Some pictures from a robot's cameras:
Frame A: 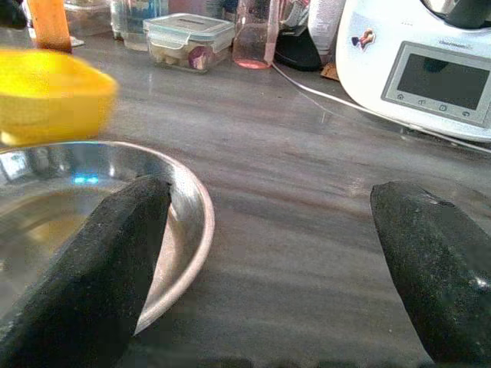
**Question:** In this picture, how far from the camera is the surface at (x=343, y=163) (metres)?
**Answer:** About 0.305 metres.

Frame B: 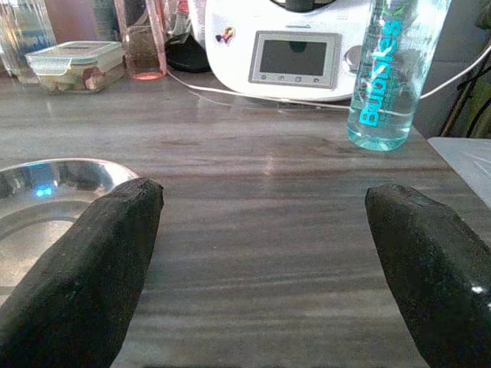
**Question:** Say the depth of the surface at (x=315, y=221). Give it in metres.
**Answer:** About 0.241 metres.

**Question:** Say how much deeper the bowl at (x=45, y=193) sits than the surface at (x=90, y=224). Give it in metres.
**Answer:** About 0.176 metres.

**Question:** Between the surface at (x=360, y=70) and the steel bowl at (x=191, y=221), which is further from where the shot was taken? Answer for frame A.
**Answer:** The surface at (x=360, y=70).

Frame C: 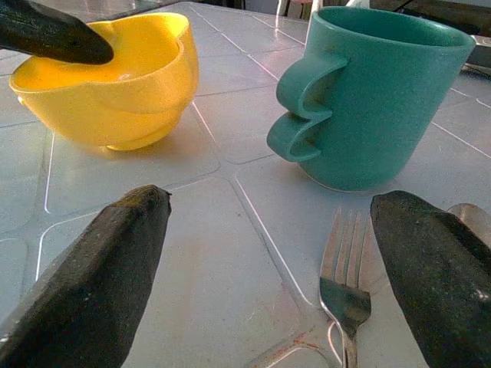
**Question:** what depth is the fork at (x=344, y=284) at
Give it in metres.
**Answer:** About 0.137 metres.

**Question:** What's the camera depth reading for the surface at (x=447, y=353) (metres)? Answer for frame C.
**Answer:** About 0.066 metres.

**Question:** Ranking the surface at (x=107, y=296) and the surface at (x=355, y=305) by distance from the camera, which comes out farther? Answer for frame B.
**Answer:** The surface at (x=355, y=305).

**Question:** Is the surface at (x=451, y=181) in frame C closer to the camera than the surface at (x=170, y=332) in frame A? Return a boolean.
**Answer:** False

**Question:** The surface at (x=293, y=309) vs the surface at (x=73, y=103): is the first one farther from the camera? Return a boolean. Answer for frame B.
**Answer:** False

